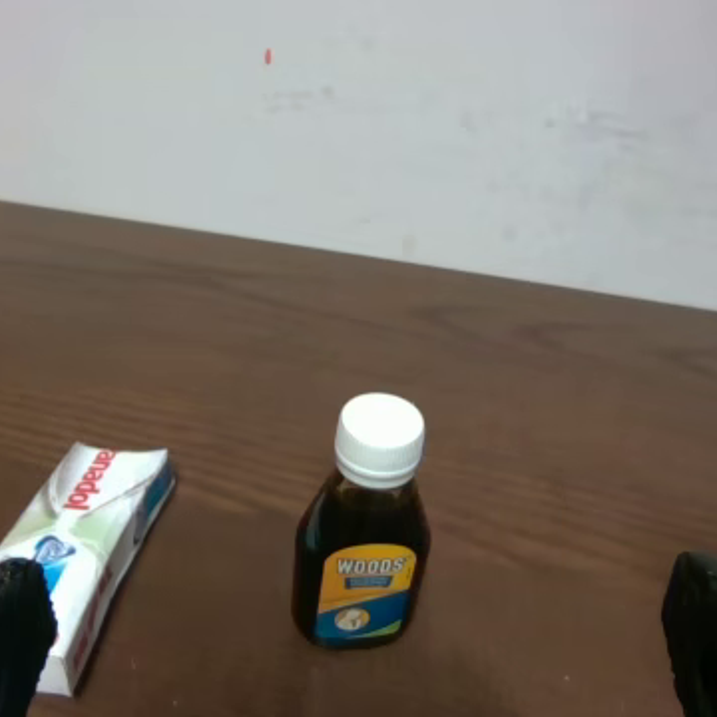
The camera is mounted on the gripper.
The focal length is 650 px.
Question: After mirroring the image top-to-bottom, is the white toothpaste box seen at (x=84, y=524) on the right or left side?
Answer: left

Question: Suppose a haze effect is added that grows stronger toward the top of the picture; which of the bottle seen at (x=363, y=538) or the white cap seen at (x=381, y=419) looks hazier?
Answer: the white cap

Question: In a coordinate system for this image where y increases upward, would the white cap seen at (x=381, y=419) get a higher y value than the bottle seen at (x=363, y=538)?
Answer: yes

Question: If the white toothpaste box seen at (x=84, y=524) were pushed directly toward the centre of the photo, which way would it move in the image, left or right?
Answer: right

